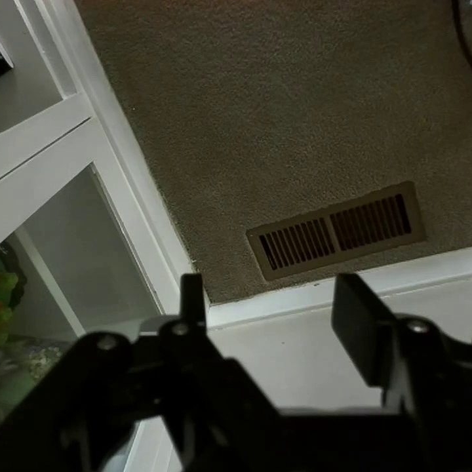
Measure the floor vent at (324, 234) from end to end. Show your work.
Real size ≈ 32.9 cm
Endpoints: (254, 253), (418, 210)
Size in pixels = sqrt((418 - 254)^2 + (253 - 210)^2) = 170 px
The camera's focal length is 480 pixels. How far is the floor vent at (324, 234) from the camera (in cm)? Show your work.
Depth = focal length * real size / size in pixels = 480 * 32.9 / 170 = 92.9 cm
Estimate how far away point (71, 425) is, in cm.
9.2
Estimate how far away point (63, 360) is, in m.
0.112
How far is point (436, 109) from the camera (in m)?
0.825
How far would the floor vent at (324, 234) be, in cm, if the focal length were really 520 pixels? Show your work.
Depth = focal length * real size / size in pixels = 520 * 32.9 / 170 = 100.6 cm
